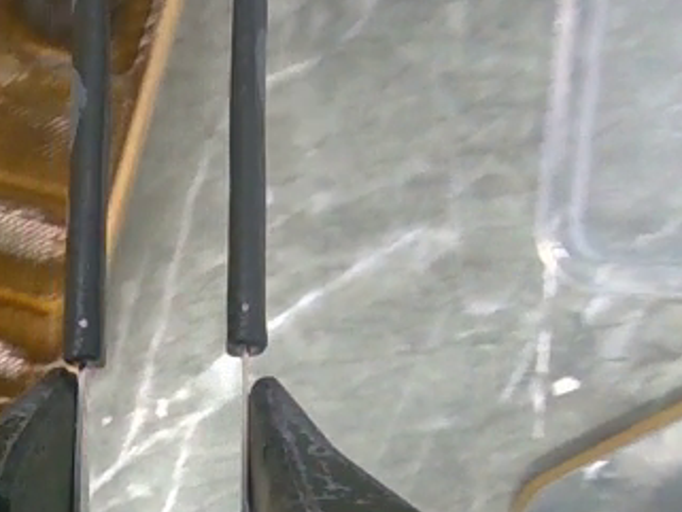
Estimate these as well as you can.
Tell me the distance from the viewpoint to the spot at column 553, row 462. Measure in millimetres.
347 millimetres.
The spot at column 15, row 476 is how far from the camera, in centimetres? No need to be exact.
9 centimetres.
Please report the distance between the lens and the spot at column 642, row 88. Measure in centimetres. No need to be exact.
33 centimetres.
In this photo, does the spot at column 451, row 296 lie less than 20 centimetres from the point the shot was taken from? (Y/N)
N.
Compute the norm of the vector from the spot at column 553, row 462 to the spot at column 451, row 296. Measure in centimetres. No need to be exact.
7 centimetres.
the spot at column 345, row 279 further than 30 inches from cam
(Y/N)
N.
